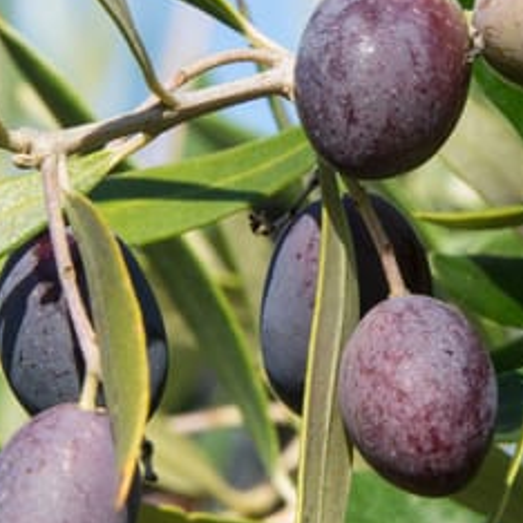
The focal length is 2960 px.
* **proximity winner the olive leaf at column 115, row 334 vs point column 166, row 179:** The olive leaf at column 115, row 334.
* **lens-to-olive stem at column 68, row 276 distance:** 0.338 metres.
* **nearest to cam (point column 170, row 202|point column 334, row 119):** Point column 334, row 119.
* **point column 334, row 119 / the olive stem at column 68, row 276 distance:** 0.037 metres.
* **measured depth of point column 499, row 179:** 0.447 metres.
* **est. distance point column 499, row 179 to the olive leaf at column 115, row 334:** 0.135 metres.
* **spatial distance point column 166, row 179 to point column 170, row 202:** 0.004 metres.
